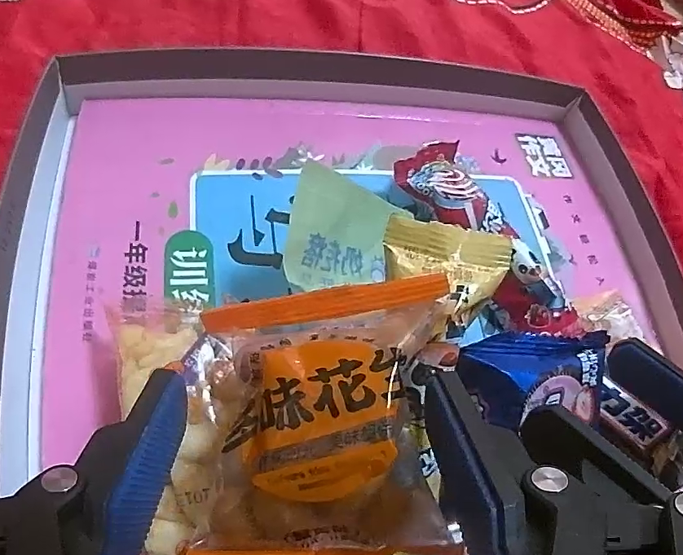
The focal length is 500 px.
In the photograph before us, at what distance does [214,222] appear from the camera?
204 millimetres

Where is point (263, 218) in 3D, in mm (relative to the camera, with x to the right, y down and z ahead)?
(-33, -25, 211)

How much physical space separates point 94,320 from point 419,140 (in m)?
0.179

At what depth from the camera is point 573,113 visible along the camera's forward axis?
282 mm

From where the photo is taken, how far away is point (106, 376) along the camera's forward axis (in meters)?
0.164

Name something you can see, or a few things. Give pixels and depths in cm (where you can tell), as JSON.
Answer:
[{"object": "orange-ended clear peanut packet", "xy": [320, 418]}, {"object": "shallow grey tray", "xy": [10, 262], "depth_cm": 15.8}, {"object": "puffed-snack pack", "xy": [157, 352], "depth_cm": 14.3}]

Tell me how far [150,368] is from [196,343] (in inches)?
0.64

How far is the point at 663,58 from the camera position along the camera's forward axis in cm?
37.7

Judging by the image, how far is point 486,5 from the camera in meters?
0.330

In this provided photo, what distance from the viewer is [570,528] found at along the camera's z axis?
2.57 inches

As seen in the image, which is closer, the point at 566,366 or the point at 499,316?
the point at 566,366

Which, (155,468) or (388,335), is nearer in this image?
(155,468)

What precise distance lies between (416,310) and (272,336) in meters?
0.040

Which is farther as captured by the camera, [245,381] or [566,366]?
[566,366]

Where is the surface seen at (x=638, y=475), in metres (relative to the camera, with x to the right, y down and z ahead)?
(0.078, 0.052, 0.107)

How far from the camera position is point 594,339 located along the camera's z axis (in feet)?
0.548

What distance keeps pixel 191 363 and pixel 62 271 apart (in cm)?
7.9

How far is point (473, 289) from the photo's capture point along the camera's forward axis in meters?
0.145
